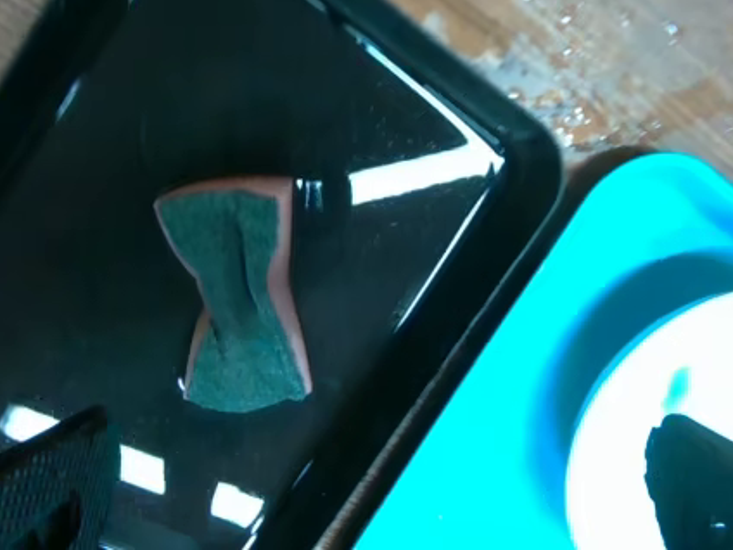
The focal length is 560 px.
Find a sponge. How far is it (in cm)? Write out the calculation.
Pixel: (223, 215)
Opposite edges: (222, 181), (243, 411)
Size in the image = √((243 - 222)² + (411 - 181)²) = 231 px
Physical size ≈ 9.3 cm
Distance from the camera = focal length · physical size / size in the image = 560 · 9.3 / 231 = 22.5 cm
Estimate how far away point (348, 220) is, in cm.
24.7
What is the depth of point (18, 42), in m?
0.21
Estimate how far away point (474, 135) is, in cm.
25.0
